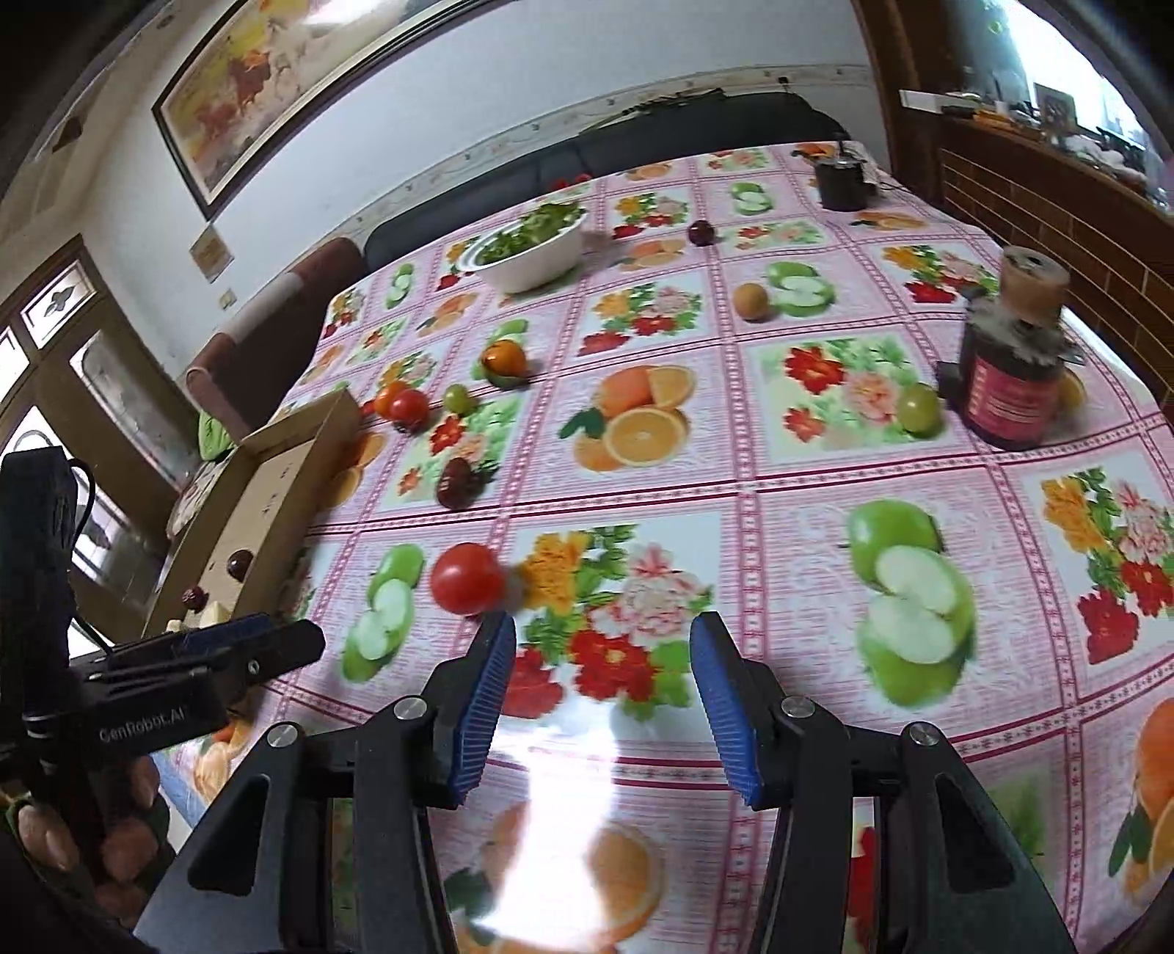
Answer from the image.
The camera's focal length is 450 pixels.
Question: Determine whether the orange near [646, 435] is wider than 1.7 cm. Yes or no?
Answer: yes

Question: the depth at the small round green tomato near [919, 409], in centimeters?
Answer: 16.7 cm or so.

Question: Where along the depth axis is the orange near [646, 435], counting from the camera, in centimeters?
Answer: Close to 23.6 cm.

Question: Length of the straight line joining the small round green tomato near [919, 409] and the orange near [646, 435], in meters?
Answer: Approximately 0.141 m.

